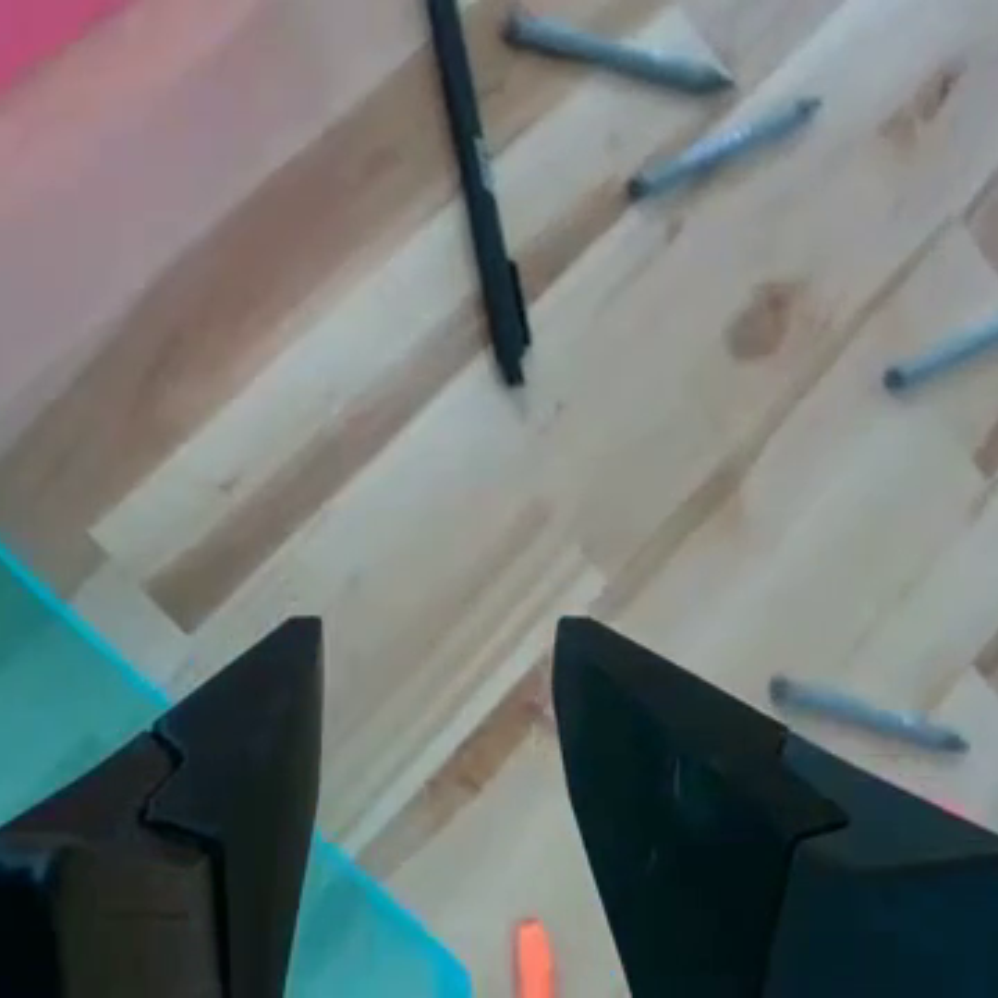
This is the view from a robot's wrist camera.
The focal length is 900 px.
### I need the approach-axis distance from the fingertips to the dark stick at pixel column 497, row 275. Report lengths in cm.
21.0 cm

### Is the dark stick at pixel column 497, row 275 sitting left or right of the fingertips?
Right

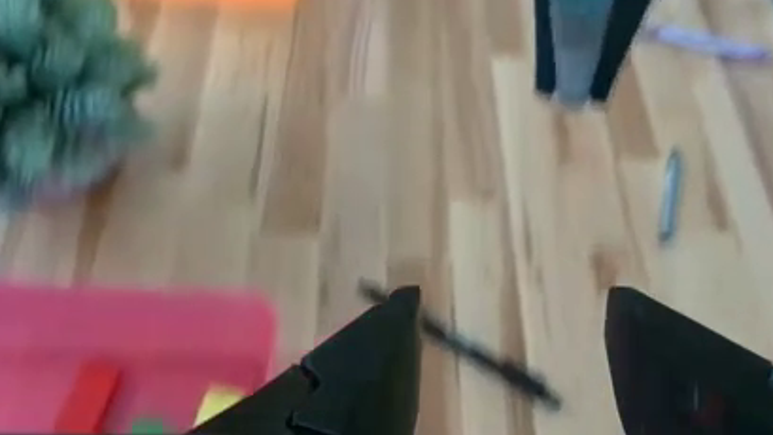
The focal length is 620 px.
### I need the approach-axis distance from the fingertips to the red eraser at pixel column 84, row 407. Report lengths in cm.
17.3 cm

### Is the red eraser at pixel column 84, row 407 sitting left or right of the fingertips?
Left

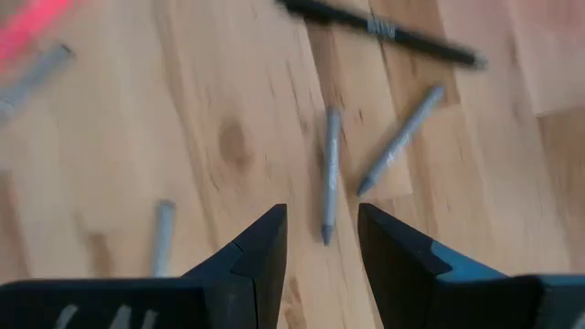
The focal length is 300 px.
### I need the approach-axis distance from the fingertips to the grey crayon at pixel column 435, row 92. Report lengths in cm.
10.0 cm

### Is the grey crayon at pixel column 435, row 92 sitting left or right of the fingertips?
Right

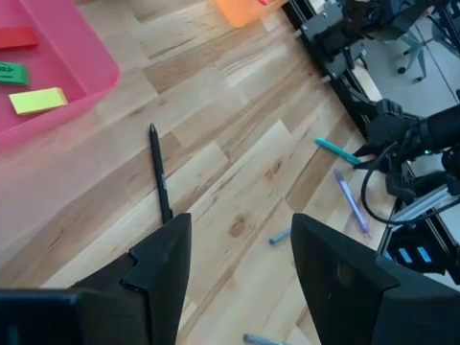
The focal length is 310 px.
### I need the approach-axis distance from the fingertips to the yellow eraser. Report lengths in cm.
20.7 cm

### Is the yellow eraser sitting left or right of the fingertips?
Left

